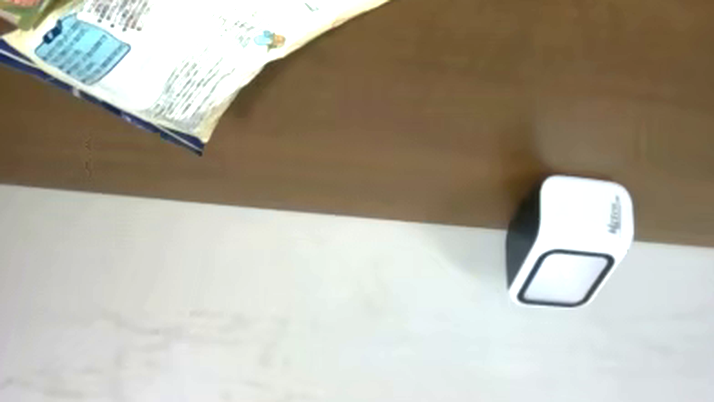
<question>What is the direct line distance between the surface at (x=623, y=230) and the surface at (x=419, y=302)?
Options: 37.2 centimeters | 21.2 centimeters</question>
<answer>21.2 centimeters</answer>
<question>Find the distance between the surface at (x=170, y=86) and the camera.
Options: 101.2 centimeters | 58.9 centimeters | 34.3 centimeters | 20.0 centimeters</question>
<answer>34.3 centimeters</answer>
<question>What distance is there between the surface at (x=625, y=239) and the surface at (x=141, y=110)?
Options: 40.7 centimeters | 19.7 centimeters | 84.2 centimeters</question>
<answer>40.7 centimeters</answer>
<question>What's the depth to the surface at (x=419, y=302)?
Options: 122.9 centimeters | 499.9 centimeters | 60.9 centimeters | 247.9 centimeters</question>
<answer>60.9 centimeters</answer>
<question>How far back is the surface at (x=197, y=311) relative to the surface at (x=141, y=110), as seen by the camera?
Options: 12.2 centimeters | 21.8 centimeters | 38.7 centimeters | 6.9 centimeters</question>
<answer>21.8 centimeters</answer>
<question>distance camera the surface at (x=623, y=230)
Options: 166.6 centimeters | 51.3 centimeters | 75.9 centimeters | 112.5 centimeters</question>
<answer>51.3 centimeters</answer>
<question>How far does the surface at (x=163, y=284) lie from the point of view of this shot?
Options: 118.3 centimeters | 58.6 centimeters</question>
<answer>58.6 centimeters</answer>
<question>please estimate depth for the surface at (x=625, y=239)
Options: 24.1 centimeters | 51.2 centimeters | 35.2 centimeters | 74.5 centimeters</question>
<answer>51.2 centimeters</answer>
